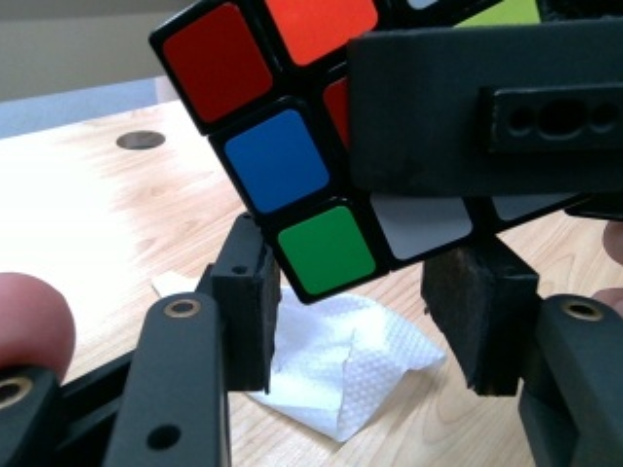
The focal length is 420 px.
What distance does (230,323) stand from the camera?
0.248 feet

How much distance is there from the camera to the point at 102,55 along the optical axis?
1.50 m

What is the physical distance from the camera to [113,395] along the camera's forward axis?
0.227ft

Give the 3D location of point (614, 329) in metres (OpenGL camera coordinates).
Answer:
(0.047, -0.015, -0.065)

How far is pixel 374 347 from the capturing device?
21.5 cm

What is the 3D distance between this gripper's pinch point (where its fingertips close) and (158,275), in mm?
204

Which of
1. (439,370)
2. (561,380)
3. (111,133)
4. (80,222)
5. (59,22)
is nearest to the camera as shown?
(561,380)

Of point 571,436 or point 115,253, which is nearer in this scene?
point 571,436

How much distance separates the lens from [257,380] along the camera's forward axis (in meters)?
0.08

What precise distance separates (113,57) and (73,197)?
144.1cm

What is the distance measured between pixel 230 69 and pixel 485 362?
7.0cm

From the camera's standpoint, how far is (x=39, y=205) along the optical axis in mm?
336

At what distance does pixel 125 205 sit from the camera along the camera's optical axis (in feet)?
1.13

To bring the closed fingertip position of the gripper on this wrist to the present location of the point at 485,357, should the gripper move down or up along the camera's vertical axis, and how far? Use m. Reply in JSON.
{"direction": "down", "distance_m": 0.021}

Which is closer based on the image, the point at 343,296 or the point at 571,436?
the point at 571,436

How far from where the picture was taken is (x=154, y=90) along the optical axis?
1755mm

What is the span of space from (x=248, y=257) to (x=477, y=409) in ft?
0.62

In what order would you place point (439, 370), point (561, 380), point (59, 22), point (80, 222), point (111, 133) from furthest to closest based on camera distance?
point (59, 22) > point (111, 133) > point (80, 222) > point (439, 370) > point (561, 380)

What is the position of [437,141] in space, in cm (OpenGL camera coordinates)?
(1.8, 1.3, -6.0)

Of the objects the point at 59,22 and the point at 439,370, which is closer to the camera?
the point at 439,370

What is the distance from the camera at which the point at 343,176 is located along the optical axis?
0.247 feet

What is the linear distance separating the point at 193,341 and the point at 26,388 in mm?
23

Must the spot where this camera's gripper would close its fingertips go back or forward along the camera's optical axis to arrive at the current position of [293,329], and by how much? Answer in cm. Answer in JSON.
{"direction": "forward", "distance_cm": 12.9}

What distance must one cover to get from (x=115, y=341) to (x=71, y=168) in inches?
8.89

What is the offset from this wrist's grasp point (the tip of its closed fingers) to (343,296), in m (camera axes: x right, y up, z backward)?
(0.008, -0.034, -0.130)

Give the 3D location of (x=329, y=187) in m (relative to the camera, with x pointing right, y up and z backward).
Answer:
(0.003, 0.008, -0.076)

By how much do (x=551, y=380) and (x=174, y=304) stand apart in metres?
0.07
